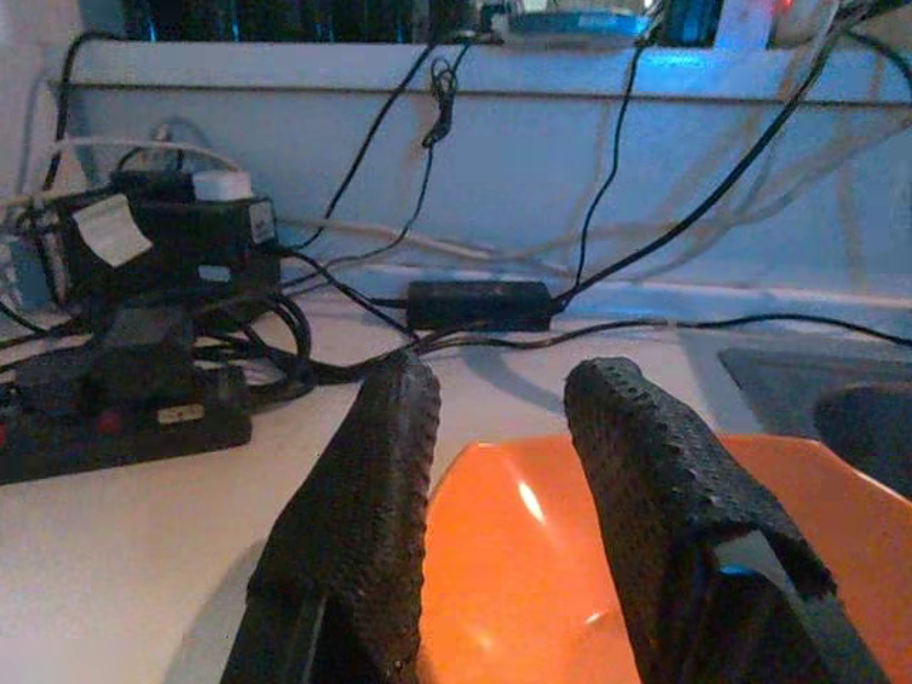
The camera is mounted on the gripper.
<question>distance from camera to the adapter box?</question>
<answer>Its depth is about 510 millimetres.</answer>
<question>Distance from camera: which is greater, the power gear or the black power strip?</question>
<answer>The power gear lies farther out.</answer>
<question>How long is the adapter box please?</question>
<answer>My estimate is 143 millimetres.</answer>
